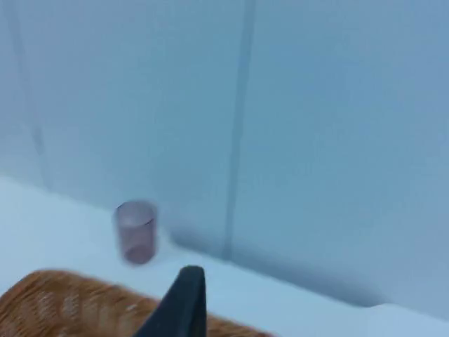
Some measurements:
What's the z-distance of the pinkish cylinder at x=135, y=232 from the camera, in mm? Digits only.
705
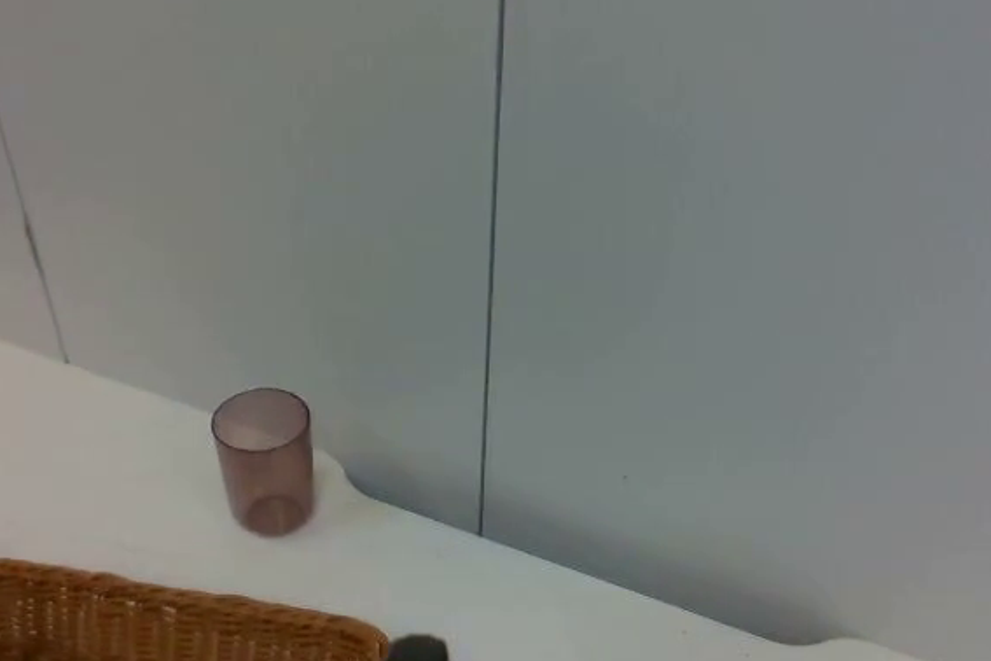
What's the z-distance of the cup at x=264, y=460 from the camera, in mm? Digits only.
753
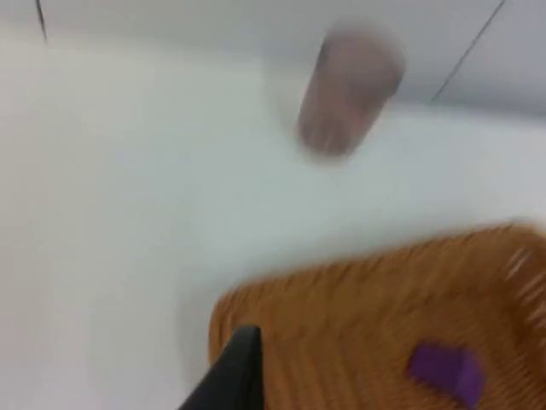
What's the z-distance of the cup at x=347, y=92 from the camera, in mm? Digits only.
436
